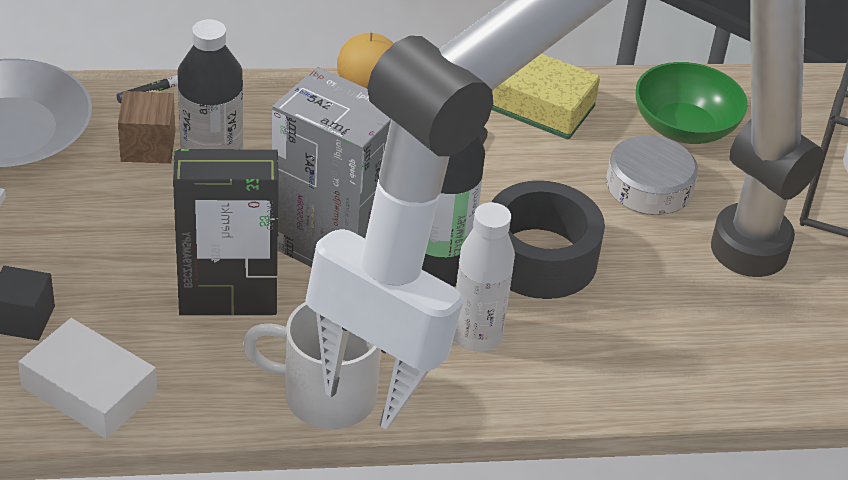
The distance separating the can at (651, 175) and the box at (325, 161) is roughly 0.34 meters.
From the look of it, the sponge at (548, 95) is 1.65 meters from the camera.
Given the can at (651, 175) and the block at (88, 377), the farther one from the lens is the can.
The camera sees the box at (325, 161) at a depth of 1.41 meters.
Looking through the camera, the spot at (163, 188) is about 1.57 meters away.
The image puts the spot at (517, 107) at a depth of 1.67 meters.
